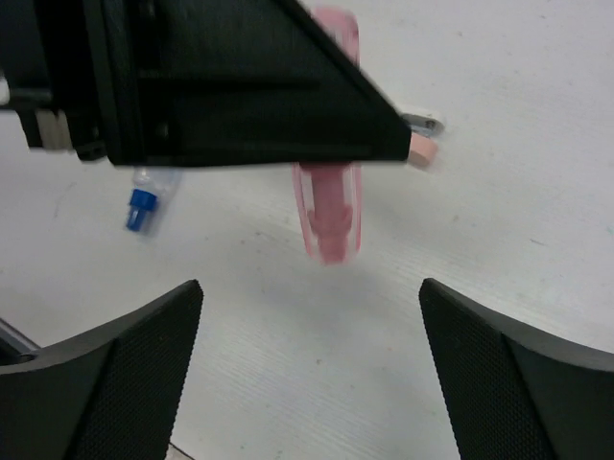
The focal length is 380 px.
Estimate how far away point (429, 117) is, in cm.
31.2
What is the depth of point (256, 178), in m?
0.360
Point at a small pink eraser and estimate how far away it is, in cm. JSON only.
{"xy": [423, 148], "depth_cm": 31.1}
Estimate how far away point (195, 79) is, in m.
0.102
